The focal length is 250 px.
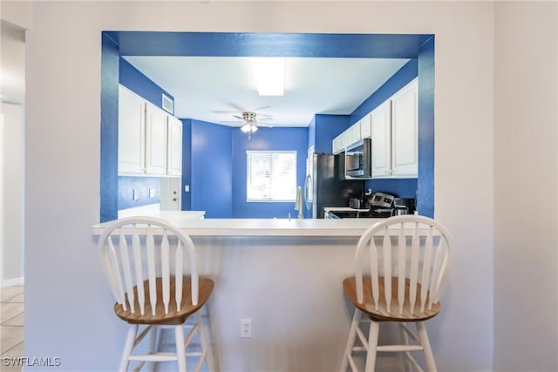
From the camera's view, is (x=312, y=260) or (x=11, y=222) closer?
(x=312, y=260)

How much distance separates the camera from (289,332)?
1.44 m

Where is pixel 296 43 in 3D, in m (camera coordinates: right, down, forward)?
(0.10, -0.86, 1.51)

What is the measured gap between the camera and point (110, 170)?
1.52m

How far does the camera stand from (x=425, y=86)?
4.95ft

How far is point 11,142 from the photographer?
113 inches

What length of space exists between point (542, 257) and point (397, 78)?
2.05 m

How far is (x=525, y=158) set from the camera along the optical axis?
121cm

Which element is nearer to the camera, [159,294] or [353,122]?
[159,294]

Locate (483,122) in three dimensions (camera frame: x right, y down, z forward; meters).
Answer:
(1.17, -0.36, 1.42)

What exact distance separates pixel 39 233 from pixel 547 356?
2644 mm

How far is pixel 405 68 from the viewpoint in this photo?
2.42m

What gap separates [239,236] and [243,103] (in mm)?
2817

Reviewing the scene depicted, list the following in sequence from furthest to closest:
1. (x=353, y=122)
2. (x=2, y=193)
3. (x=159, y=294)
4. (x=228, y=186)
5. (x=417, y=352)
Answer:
(x=228, y=186), (x=353, y=122), (x=2, y=193), (x=417, y=352), (x=159, y=294)

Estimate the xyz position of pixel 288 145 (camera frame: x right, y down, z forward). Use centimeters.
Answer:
(21, -90, 559)

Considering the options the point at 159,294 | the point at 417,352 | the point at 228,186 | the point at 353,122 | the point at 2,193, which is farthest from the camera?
the point at 228,186

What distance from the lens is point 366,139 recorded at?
2639 millimetres

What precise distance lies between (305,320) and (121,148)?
184 cm

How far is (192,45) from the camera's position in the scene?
5.02ft

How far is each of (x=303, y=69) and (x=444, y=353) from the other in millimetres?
2538

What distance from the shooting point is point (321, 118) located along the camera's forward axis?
14.7ft

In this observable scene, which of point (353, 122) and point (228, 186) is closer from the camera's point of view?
point (353, 122)

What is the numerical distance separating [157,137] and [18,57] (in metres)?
1.09
